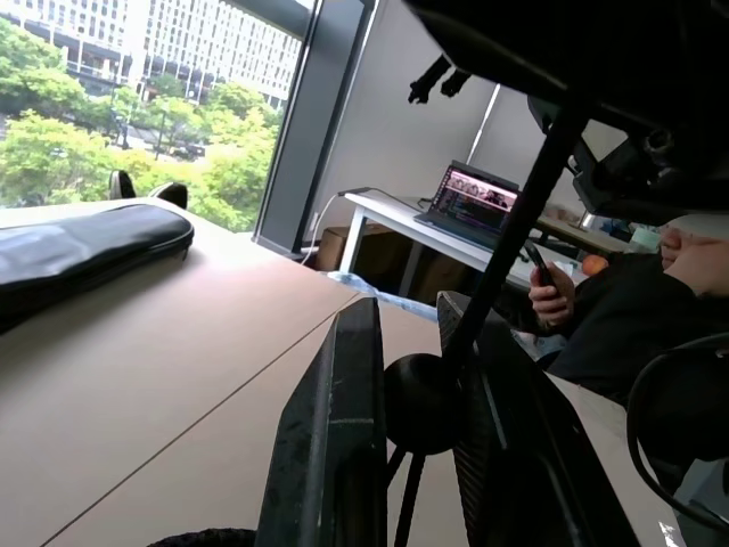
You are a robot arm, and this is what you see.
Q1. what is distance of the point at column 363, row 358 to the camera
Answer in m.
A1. The point at column 363, row 358 has a depth from the camera of 0.074 m.

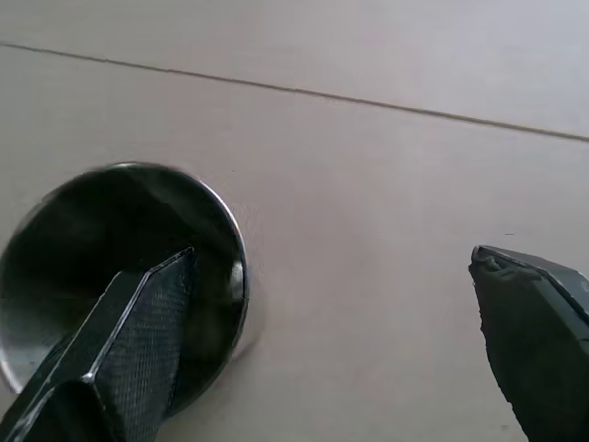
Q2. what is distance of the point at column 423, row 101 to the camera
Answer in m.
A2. The point at column 423, row 101 has a depth from the camera of 0.200 m.

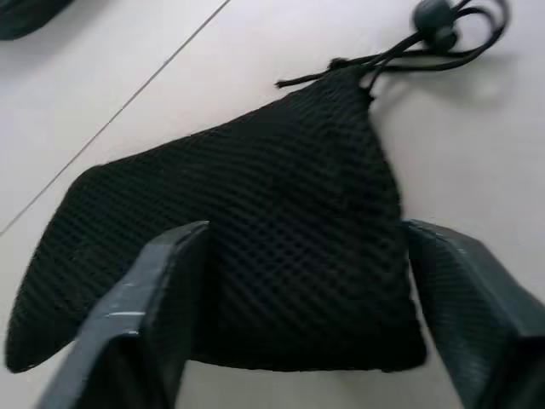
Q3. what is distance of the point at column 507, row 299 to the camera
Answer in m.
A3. The point at column 507, row 299 has a depth from the camera of 0.060 m.

